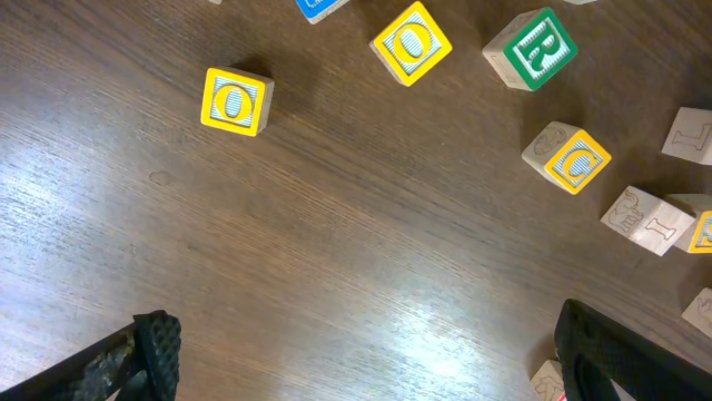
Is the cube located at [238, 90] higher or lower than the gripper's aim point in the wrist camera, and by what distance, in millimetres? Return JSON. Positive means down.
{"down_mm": -41}

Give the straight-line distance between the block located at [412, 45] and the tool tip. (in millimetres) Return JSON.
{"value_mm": 147}

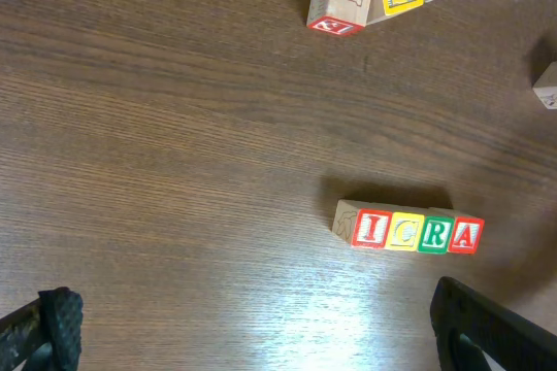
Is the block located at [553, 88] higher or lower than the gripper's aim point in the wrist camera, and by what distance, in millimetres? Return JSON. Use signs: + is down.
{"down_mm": -23}

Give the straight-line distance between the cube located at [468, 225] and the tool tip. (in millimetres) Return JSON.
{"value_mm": 255}

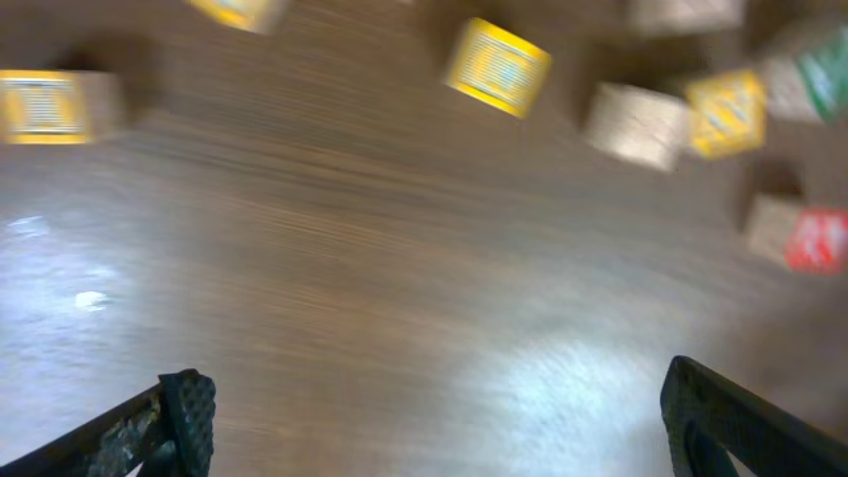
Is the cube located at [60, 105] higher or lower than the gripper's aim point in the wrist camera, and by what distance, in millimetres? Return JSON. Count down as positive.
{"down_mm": -44}

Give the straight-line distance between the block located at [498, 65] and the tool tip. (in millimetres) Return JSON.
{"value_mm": 148}

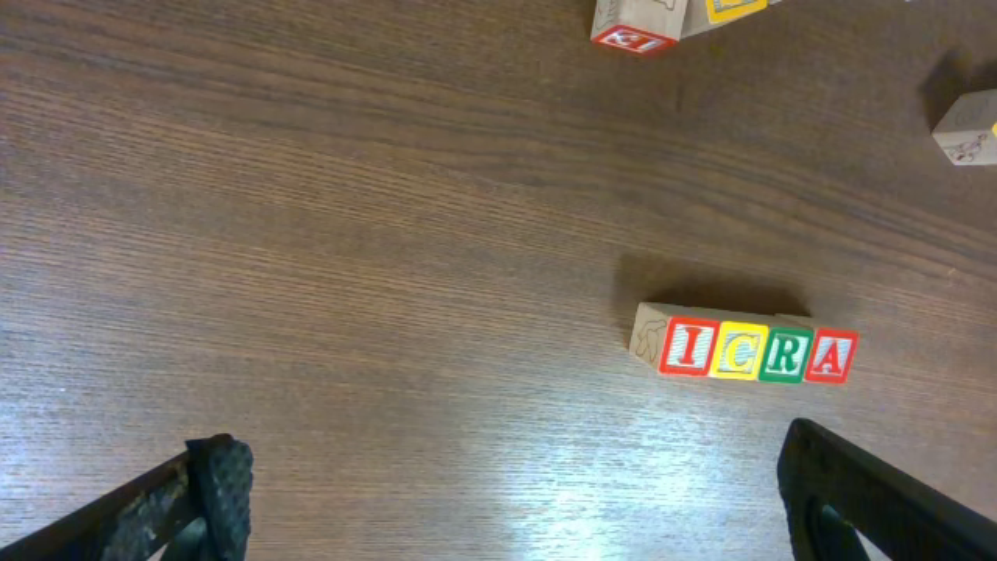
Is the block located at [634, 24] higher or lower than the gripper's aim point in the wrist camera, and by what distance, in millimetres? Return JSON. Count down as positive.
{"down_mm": -76}

